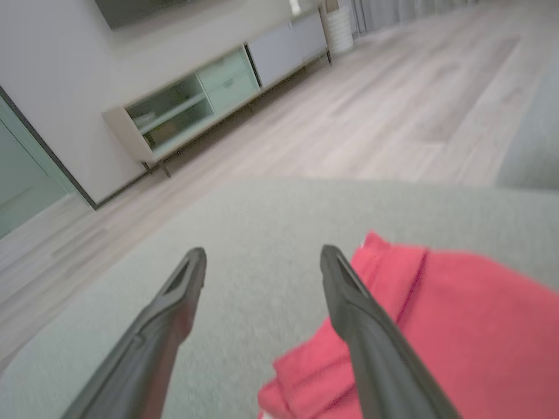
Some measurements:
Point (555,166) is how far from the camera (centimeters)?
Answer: It's about 34.9 cm away.
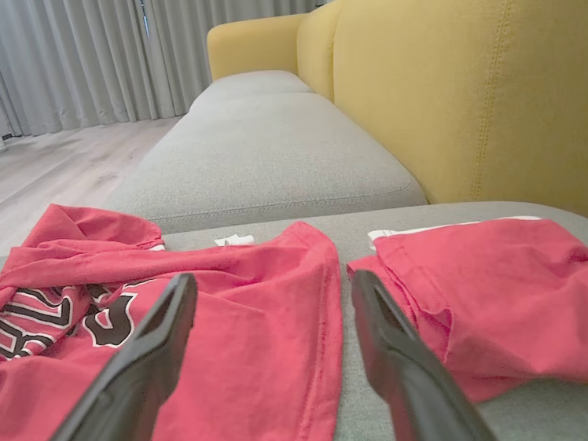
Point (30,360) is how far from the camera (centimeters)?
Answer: It's about 20.1 cm away.
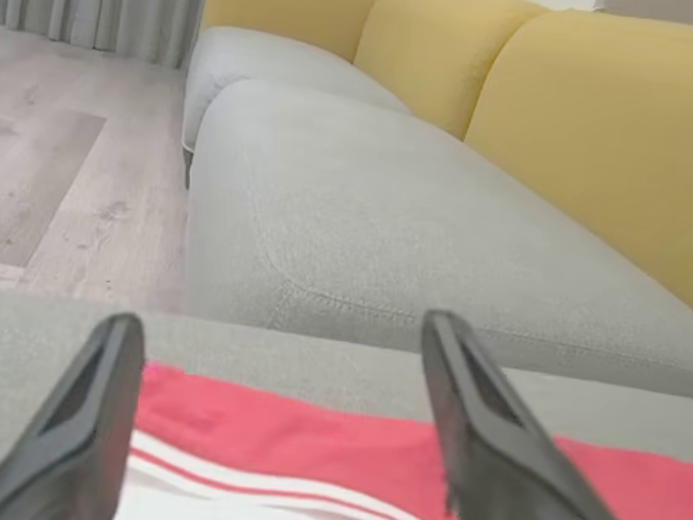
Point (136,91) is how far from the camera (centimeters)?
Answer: It's about 276.6 cm away.
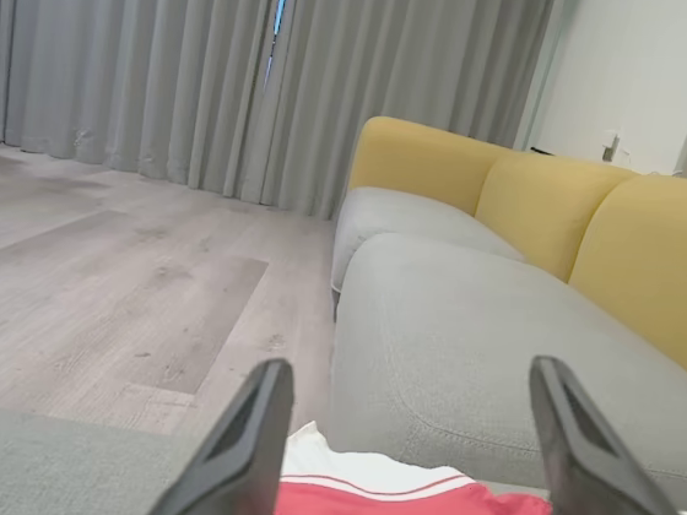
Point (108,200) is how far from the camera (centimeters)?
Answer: It's about 285.2 cm away.
